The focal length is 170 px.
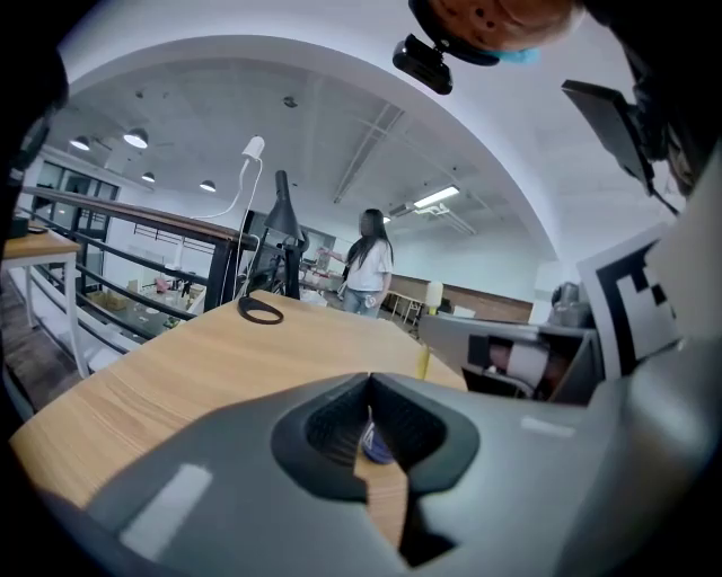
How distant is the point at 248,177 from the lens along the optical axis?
11.527 feet

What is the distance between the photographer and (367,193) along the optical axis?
4298 mm

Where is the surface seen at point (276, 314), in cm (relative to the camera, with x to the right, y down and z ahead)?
(-30.6, 9.9, 55.8)

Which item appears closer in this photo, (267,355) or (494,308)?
(267,355)

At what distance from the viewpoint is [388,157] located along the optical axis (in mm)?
2754

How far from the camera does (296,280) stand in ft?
3.598

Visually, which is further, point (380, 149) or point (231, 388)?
point (380, 149)

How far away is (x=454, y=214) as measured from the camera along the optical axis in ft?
10.101

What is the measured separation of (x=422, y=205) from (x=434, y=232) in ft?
4.978

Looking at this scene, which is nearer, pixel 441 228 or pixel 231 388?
pixel 231 388

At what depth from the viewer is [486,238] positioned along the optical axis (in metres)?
3.157

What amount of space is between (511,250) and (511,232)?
1.280 ft

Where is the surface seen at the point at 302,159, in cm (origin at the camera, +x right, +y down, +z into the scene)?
(-140.3, -294.8, 325.5)

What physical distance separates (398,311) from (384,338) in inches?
172.14

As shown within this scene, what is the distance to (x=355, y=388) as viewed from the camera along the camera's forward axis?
86mm

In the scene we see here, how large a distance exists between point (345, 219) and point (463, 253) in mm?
3423

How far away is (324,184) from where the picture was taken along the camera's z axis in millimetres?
4363
